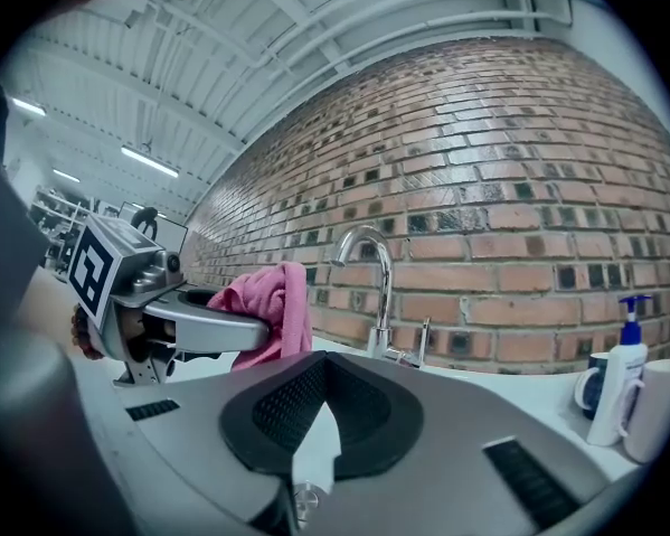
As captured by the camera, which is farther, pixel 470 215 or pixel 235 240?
pixel 235 240

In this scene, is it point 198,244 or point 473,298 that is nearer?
point 473,298

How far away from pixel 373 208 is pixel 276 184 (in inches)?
23.73

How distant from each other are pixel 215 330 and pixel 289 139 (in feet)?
3.93

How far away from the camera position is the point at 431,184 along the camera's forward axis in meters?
0.36

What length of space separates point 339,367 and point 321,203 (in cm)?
54.5

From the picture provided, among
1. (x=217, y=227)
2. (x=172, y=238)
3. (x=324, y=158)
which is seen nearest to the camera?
(x=324, y=158)

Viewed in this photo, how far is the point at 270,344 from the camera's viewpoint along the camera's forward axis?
0.13 m

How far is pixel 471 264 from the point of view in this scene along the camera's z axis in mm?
278

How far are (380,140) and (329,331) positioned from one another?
0.62 meters

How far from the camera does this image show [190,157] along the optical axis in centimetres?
204.3

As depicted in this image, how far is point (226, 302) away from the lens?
13.5cm

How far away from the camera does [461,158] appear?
323mm

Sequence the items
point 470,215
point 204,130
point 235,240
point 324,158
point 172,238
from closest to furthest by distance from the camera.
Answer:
point 470,215 → point 324,158 → point 235,240 → point 204,130 → point 172,238

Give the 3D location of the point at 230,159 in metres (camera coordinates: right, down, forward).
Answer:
(-1.678, -1.774, 2.196)

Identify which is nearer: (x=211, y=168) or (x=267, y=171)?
(x=267, y=171)

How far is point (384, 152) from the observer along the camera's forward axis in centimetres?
46.1

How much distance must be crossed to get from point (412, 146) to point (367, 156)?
0.15 meters

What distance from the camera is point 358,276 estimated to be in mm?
410

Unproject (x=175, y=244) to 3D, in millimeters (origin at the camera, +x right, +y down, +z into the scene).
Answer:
(-2611, -387, 2111)

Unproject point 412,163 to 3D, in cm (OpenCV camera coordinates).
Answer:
(21.3, -28.4, 39.9)

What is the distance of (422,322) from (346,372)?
0.28 m

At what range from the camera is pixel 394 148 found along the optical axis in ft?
1.46
